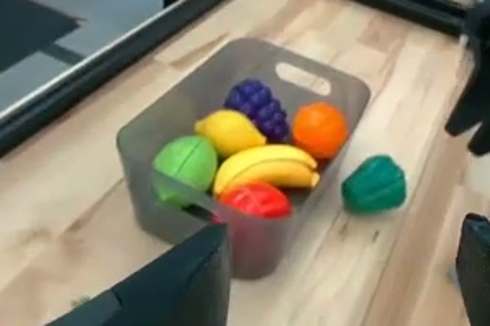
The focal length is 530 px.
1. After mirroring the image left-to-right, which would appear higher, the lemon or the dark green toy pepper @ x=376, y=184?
The lemon
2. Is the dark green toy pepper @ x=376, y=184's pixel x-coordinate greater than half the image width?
Yes
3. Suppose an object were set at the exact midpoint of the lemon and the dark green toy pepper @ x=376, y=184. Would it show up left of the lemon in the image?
No
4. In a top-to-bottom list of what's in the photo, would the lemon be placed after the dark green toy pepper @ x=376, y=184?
No
